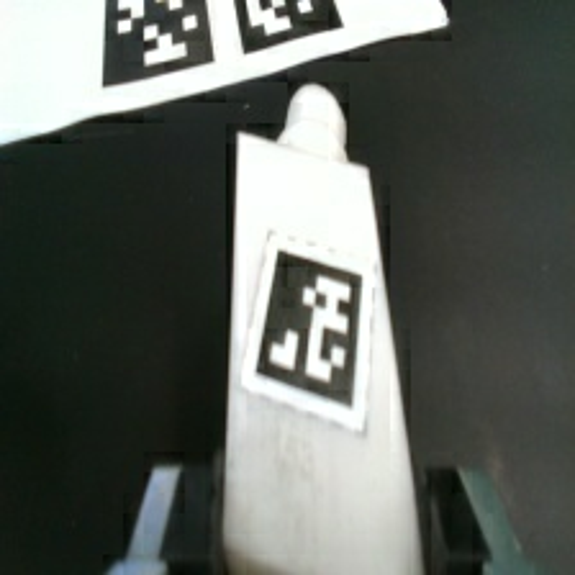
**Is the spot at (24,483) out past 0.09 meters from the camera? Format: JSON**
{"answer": true}

